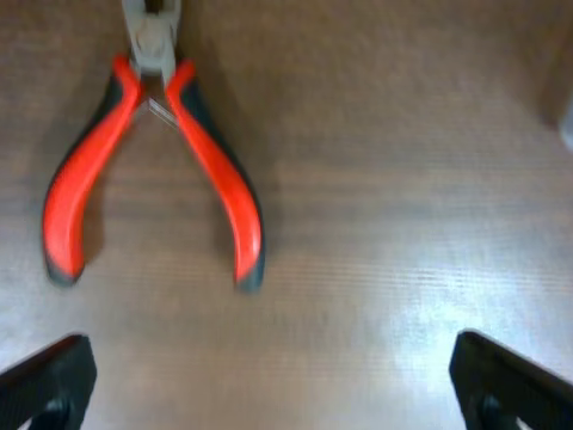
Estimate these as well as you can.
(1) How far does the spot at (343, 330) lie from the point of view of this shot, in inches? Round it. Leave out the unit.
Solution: 7
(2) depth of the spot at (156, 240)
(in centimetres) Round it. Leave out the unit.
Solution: 14
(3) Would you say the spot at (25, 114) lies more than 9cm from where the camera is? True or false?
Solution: true
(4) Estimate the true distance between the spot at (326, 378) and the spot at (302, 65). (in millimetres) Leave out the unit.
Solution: 134
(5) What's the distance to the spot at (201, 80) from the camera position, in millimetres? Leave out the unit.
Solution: 126
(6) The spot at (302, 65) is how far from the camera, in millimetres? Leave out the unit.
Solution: 129
